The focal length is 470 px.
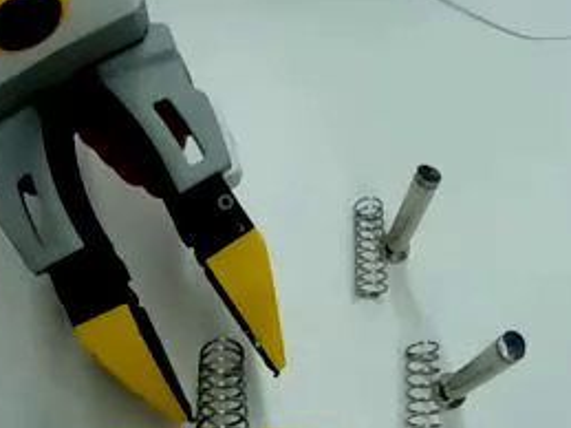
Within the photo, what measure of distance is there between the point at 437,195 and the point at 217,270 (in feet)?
0.52

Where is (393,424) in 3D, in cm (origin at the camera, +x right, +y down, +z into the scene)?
(4.8, 8.9, 18.0)

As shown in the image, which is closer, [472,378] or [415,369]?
[472,378]

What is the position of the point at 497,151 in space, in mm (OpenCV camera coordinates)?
(144, -41, 289)

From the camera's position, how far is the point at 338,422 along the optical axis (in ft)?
0.59

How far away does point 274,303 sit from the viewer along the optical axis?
0.15 metres

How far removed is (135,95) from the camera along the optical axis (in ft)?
0.50

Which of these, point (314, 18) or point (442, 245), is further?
point (314, 18)

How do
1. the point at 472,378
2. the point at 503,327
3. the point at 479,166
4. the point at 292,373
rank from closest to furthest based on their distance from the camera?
the point at 472,378, the point at 292,373, the point at 503,327, the point at 479,166

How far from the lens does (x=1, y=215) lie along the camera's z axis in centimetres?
13.9

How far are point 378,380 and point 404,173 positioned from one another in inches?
4.92

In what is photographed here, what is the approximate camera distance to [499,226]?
251 mm

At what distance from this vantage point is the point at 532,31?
1.352 feet

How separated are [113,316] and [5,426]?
0.09 meters

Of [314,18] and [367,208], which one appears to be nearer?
[367,208]

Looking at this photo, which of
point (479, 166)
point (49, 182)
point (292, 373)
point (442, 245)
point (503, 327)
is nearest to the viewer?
point (49, 182)

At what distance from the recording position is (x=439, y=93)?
320 millimetres

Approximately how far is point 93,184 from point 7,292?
77 mm

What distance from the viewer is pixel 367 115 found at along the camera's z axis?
0.971 feet

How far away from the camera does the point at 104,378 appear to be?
0.18 meters

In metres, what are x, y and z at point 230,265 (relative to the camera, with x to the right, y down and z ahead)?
(-0.018, 0.017, 0.151)

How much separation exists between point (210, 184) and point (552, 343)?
0.19 metres

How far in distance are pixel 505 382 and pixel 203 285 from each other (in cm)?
15.3
